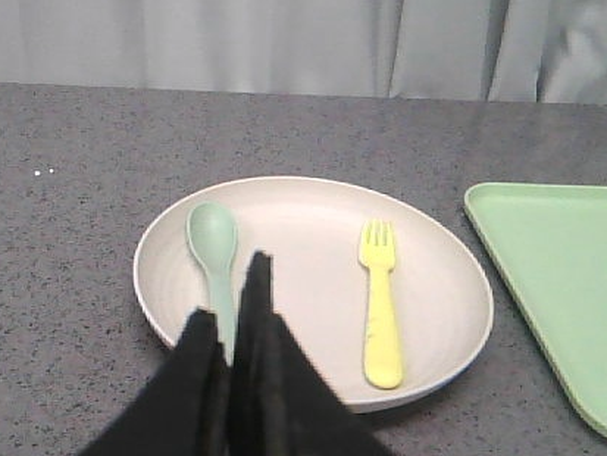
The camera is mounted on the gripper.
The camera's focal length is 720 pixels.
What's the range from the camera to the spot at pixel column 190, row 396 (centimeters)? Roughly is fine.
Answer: 9 cm
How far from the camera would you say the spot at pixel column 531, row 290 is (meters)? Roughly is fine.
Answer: 0.51 m
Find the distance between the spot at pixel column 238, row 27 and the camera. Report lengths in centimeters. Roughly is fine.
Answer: 71 cm
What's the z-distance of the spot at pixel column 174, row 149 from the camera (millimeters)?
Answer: 631 mm
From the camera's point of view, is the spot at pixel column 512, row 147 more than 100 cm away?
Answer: no
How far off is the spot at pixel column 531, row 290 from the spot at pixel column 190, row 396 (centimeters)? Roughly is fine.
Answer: 45 cm
